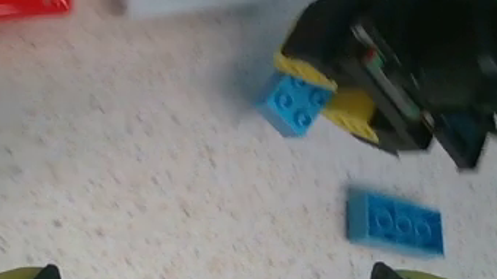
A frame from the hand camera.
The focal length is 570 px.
Q1. Putting the blue lego located at (379, 221) and the blue brick located at (291, 104) in a lunchbox without changing their sideways order in the image, on which side does the blue lego located at (379, 221) end up: left or right?
A1. right

Q2. In a horizontally flipped copy of this photo, which side would the blue lego located at (379, 221) be on compared with the blue brick located at (291, 104), right or left?
A2. left

